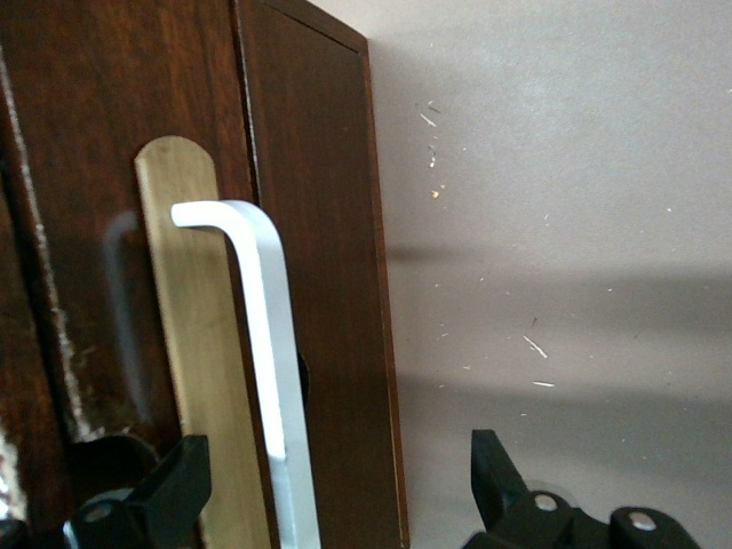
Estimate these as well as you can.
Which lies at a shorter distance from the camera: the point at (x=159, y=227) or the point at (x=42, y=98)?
the point at (x=42, y=98)

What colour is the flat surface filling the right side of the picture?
Grey

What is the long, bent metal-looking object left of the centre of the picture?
A handle

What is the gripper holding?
Nothing that can be seen

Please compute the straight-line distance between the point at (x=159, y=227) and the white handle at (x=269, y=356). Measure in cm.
5.1 cm

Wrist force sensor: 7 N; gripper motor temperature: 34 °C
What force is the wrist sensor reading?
7 N

